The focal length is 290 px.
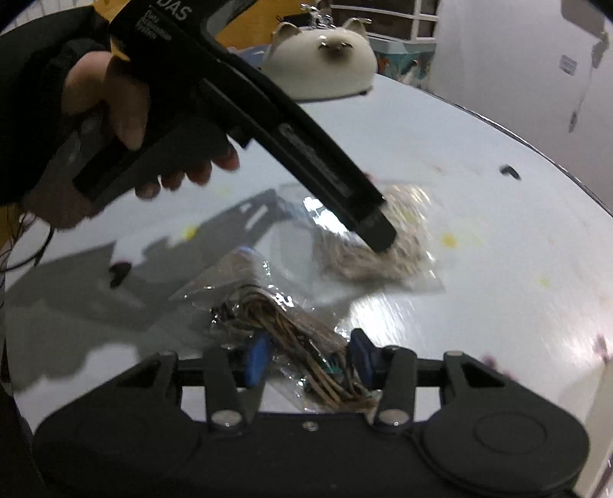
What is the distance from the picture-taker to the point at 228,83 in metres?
0.084

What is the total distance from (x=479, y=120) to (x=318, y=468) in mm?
474

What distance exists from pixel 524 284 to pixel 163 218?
33.7 cm

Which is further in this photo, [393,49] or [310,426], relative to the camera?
[393,49]

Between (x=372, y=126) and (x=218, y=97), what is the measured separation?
283 mm

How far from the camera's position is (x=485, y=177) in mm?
266

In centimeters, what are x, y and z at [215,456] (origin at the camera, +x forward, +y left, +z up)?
(4.3, 1.8, -3.6)

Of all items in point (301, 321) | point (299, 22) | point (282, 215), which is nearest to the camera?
point (301, 321)

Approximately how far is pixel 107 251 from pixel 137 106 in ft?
0.674

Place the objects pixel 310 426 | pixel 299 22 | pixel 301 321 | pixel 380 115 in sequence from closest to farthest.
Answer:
1. pixel 310 426
2. pixel 301 321
3. pixel 380 115
4. pixel 299 22

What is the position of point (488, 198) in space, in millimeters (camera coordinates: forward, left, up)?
(248, -182, 70)

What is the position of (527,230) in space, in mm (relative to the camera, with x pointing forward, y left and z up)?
(224, -214, 35)

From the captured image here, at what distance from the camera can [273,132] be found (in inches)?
3.70

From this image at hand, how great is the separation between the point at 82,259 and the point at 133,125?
22.9cm

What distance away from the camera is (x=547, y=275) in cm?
19.6

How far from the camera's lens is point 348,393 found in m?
0.136

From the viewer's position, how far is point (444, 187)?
256mm

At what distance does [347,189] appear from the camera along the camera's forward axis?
0.108 m

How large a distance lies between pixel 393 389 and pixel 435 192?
0.234 m

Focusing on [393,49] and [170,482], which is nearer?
[170,482]

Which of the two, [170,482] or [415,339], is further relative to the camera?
[415,339]

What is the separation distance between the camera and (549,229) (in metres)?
0.224

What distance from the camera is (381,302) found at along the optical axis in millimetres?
194
